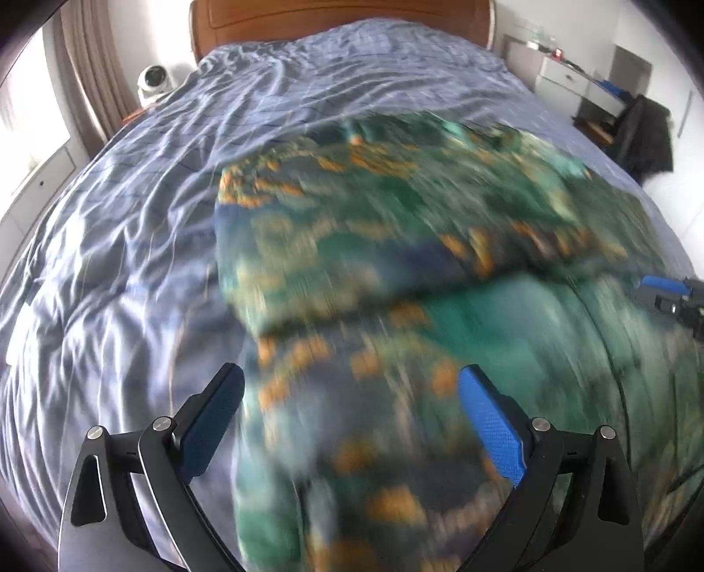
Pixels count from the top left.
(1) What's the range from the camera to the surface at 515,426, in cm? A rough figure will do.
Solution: 6 cm.
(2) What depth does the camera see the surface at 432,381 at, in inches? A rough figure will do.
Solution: The depth is 5 in.
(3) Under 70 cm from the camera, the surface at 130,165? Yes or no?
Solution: Yes.
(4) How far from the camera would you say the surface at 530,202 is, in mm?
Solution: It's about 205 mm away.
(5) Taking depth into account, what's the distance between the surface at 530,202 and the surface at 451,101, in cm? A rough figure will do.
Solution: I'd say 44 cm.
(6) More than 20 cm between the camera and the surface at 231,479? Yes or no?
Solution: No.
